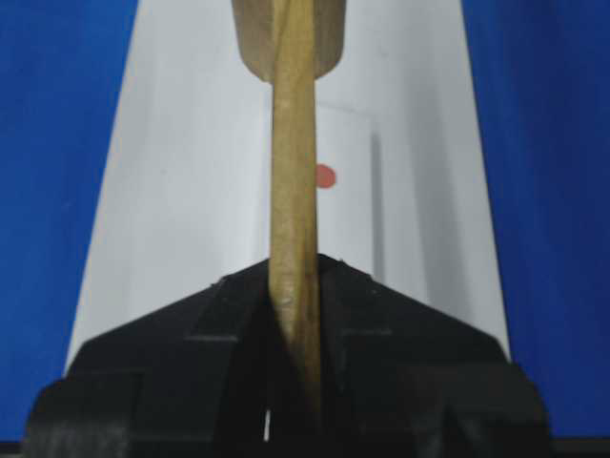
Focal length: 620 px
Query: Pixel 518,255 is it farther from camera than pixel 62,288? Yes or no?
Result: Yes.
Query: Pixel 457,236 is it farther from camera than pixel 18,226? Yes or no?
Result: Yes.
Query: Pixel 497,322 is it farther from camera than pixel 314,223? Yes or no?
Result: Yes.
